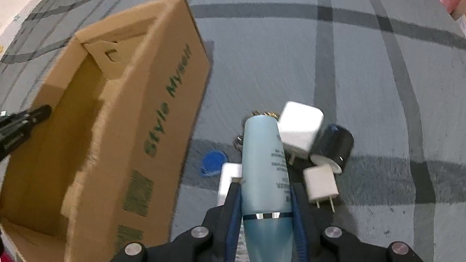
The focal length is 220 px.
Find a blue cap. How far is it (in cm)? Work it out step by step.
Position in the image: (212, 163)
Endpoints: (204, 176), (220, 150)
Size in the image = √((220 - 204)² + (176 - 150)²) = 31 px
True size ≈ 3.2 cm
Depth = focal length · true size / size in the image = 220 · 3.2 / 31 = 22.7 cm
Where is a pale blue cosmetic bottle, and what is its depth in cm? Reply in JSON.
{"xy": [267, 193], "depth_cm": 10.6}
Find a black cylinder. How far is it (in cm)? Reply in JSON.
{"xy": [334, 143], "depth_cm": 20.6}
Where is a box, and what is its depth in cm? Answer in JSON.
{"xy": [99, 134], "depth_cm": 11.5}
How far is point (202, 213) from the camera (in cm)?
20.4
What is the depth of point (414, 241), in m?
0.169
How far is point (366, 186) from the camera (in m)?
0.205
